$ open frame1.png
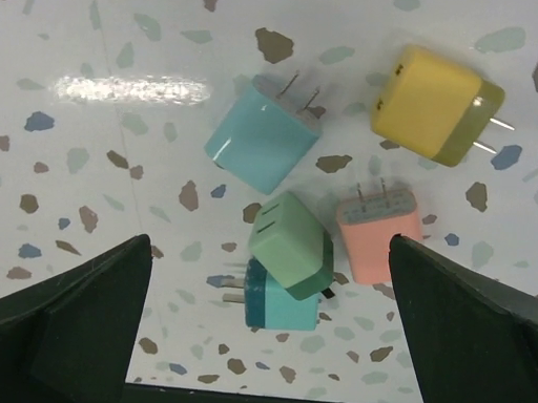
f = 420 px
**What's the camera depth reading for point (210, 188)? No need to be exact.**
Seen from the camera, point (210, 188) lies at a depth of 243 millimetres.

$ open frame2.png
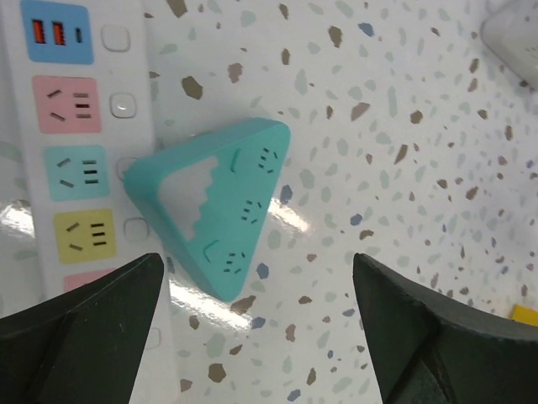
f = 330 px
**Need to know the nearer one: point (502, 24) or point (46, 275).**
Comparing point (502, 24) with point (46, 275), the nearer to the camera is point (46, 275).

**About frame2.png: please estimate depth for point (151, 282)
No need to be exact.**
Along the camera's viewing axis, point (151, 282) is 132 millimetres out.

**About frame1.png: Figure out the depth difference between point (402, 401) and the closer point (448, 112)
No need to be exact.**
Subtracting the depth of point (448, 112) from that of point (402, 401) gives 148 millimetres.

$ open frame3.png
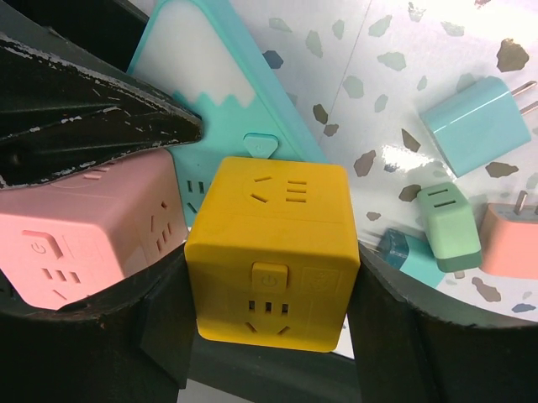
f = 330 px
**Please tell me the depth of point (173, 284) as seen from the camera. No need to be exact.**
In camera coordinates, point (173, 284) has a depth of 103 millimetres.

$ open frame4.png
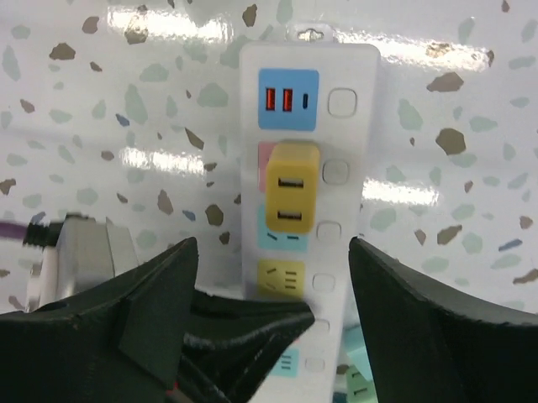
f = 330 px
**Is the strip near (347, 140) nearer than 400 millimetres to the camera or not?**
Yes

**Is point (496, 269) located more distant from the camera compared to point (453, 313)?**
Yes

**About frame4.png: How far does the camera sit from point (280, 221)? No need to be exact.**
Point (280, 221) lies at roughly 172 millimetres from the camera.

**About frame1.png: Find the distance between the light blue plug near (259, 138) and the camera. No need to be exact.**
Relative to the camera, the light blue plug near (259, 138) sits at a depth of 194 millimetres.

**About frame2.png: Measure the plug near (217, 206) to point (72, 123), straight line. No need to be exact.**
The estimated distance from point (72, 123) to the plug near (217, 206) is 103 millimetres.

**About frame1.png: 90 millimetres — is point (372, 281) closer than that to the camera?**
No

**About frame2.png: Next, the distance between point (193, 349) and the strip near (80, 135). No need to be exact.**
Measured point to point, point (193, 349) and the strip near (80, 135) are 198 millimetres apart.

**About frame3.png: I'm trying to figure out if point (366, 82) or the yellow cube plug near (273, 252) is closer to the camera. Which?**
Looking at point (366, 82) and the yellow cube plug near (273, 252), the camera sits closer to the yellow cube plug near (273, 252).

